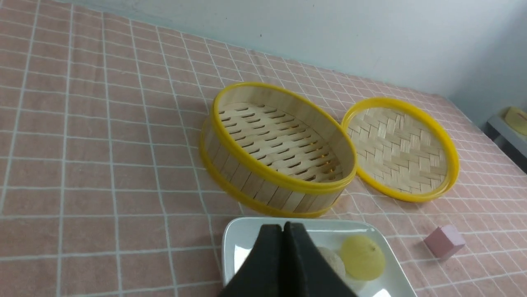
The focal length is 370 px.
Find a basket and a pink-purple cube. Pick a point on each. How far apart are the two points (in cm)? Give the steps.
Basket: at (277, 151), depth ≈ 53.5 cm
Pink-purple cube: at (445, 242), depth ≈ 54.8 cm
Offset in the image plane ≈ 28.1 cm
Depth offset = 54.8 − 53.5 = 1.3 cm
Total distance = √(offset in the image plane² + depth offset²) = √(28.1² + 1.3²) = 28.1 cm
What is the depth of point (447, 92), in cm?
119.0
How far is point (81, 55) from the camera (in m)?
0.57
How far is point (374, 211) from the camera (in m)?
0.58
